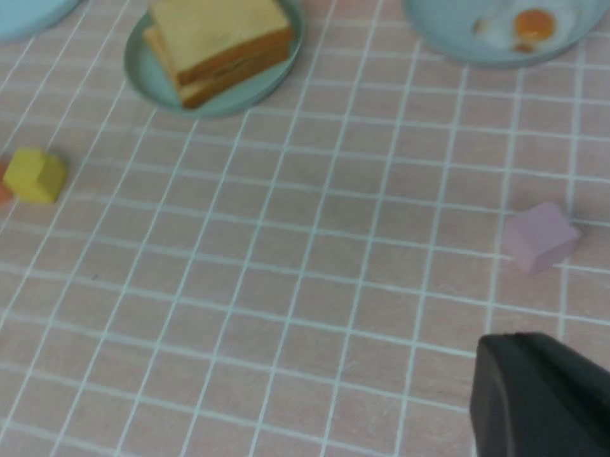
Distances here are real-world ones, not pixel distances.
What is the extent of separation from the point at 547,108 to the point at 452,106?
78 millimetres

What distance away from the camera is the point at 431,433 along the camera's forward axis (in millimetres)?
389

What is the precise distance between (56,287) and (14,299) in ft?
0.12

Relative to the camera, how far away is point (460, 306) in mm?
430

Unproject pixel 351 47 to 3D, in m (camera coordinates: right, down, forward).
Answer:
(0.046, -0.181, 0.581)

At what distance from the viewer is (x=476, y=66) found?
543 millimetres

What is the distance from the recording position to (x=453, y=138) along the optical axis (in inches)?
19.96

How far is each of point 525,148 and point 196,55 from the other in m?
0.30

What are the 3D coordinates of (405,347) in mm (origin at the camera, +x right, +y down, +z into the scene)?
(73, 87, 421)

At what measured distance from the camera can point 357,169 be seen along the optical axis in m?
0.51

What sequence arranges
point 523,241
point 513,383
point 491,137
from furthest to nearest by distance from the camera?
point 491,137 → point 523,241 → point 513,383

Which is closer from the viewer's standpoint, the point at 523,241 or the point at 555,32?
the point at 523,241

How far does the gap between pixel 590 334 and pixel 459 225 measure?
0.12 metres

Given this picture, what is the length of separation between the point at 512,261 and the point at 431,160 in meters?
0.11

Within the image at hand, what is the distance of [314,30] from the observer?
1.970 ft

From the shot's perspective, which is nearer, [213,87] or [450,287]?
[450,287]

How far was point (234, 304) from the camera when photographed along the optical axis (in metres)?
0.46

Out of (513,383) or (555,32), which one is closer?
(513,383)

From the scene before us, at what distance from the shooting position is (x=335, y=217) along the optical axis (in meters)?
0.48

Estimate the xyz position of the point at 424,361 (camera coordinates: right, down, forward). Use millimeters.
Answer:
(85, 95, 413)

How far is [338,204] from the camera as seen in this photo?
0.49 metres

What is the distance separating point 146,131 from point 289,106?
5.65 inches

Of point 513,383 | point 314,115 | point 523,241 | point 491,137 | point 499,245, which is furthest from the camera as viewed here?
point 314,115
